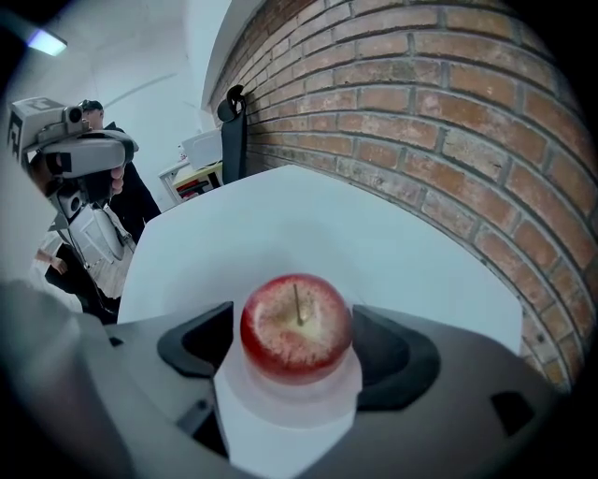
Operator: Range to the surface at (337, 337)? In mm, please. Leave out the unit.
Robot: 67
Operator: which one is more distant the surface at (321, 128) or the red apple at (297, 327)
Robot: surface at (321, 128)
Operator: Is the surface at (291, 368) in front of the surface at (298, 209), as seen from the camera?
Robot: Yes
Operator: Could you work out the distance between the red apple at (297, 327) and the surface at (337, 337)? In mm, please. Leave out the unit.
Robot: 23
